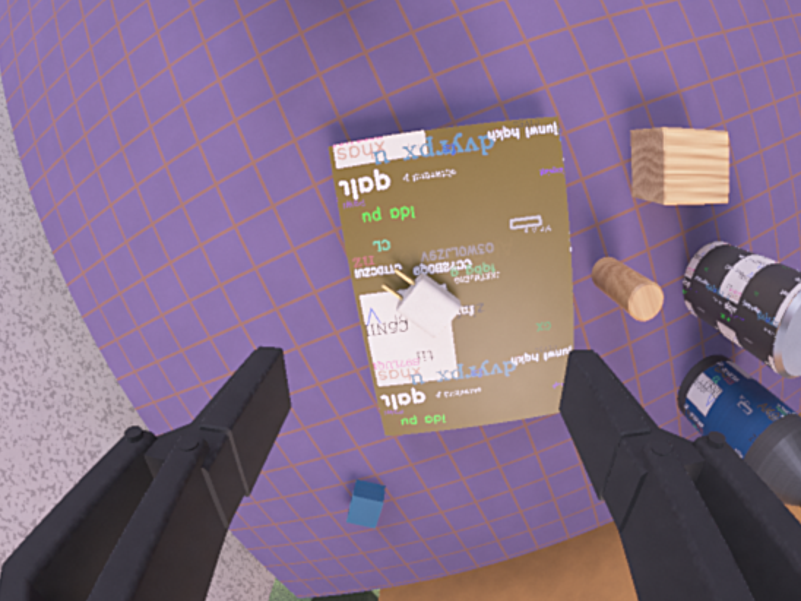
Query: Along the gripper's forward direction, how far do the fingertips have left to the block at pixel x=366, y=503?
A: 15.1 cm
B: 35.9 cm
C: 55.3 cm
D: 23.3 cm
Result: A
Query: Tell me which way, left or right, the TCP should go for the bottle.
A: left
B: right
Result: B
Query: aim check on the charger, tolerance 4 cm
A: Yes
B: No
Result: A
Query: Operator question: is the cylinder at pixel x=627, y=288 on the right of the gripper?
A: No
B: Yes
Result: B
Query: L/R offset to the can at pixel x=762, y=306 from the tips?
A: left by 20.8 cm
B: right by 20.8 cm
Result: B
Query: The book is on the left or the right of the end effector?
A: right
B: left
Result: A
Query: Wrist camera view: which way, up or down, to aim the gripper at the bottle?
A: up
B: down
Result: B
